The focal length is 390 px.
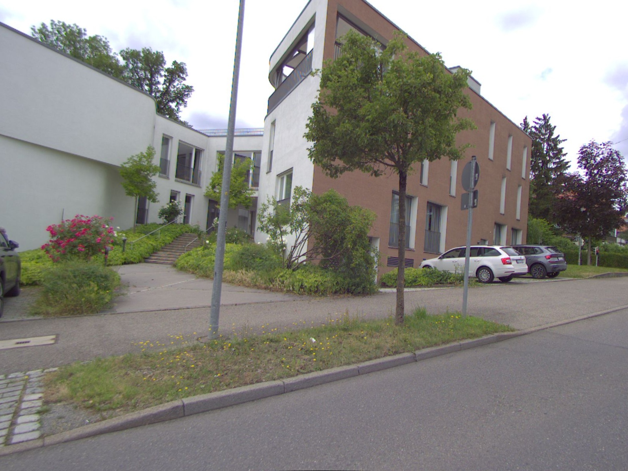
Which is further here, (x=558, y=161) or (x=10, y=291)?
(x=558, y=161)

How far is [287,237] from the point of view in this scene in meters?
16.2

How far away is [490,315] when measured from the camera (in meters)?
8.08

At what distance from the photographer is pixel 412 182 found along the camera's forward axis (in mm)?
19277

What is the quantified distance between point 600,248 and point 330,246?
48.5 meters

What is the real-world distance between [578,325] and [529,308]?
163 centimetres

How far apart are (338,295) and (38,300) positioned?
6533 mm

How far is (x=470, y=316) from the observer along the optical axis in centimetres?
731

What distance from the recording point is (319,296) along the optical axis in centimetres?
1004

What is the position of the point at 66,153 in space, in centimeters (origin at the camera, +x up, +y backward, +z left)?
(357, -1790, 1123)

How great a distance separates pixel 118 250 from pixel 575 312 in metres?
15.7

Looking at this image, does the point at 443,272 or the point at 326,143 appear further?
the point at 443,272

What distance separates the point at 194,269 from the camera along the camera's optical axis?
13109 mm

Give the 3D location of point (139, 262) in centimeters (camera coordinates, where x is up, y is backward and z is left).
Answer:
(-107, -1604, 713)

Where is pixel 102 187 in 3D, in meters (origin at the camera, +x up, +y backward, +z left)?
(2.37, -19.94, 10.70)

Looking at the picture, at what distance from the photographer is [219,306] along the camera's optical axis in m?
8.45

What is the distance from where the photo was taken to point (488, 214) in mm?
25622

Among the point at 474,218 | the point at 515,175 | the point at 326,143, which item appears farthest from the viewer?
the point at 515,175

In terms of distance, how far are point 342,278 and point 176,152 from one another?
76.0ft

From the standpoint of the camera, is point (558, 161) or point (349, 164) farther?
point (558, 161)

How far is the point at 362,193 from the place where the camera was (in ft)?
54.6

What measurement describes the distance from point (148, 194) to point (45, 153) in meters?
4.50

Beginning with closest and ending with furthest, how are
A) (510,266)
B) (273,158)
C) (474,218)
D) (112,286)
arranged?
1. (112,286)
2. (510,266)
3. (273,158)
4. (474,218)
